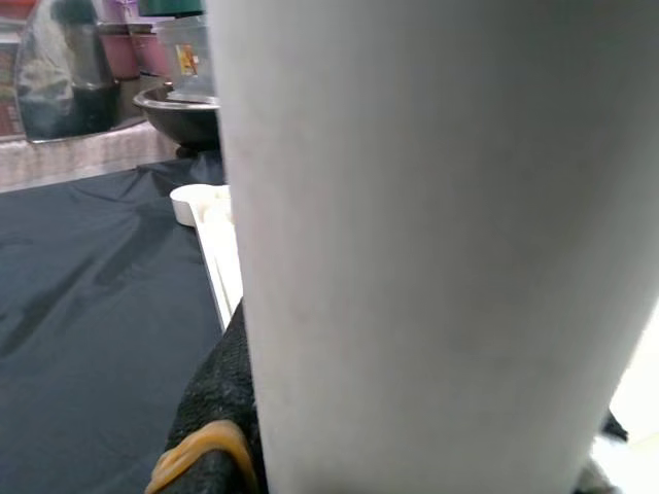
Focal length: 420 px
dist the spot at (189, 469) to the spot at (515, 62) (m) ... 0.067
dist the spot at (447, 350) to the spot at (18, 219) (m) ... 0.616
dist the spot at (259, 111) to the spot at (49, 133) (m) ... 0.998
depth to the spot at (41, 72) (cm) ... 80.8
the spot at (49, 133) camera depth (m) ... 0.836
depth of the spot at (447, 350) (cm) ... 5.0
